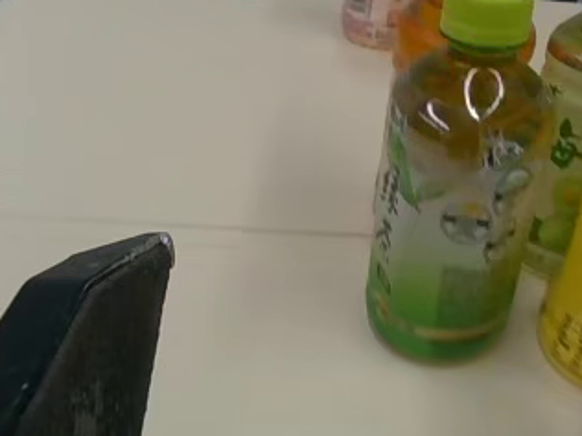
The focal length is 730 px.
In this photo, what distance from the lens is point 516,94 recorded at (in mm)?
232

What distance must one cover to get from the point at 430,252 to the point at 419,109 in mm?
54

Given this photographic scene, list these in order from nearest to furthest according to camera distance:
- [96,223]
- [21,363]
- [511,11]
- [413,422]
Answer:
[21,363]
[511,11]
[413,422]
[96,223]

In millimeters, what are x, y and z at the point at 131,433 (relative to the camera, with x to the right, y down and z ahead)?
(-18, 25, 88)

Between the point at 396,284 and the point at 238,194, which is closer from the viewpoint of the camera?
the point at 396,284

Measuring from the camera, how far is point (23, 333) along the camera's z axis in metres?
0.072

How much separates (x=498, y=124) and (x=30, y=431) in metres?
0.195

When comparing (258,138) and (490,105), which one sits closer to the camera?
(490,105)

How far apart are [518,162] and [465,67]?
3.6cm

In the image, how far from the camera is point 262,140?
17.38 inches

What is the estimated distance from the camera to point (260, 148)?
433 millimetres

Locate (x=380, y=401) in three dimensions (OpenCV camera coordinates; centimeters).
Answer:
(3.5, 7.2, 28.5)

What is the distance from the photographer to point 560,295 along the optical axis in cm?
28.3

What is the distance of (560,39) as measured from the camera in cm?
29.2

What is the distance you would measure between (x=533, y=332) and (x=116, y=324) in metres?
0.266

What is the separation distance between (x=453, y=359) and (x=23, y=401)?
251mm

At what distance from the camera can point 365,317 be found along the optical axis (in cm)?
32.2

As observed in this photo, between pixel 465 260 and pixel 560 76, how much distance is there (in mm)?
93

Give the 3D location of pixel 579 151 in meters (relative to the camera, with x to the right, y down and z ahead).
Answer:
(0.123, -0.028, 0.298)

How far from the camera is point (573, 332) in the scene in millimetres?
278

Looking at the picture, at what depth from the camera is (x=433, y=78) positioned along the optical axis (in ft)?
0.788

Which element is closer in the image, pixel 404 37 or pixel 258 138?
pixel 404 37

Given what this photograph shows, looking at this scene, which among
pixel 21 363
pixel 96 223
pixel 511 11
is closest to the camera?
pixel 21 363
